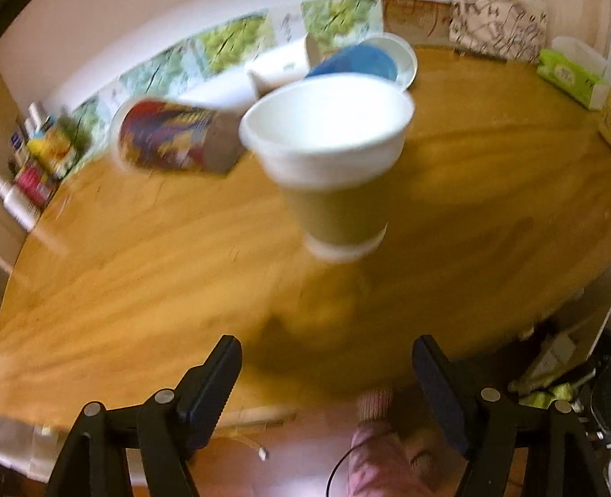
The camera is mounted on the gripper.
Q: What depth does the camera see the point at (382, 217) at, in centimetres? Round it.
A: 14 centimetres
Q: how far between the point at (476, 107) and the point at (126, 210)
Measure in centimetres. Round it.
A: 39 centimetres
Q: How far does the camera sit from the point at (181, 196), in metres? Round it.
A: 0.23 metres
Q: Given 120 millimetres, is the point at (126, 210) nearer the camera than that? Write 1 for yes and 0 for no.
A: 0
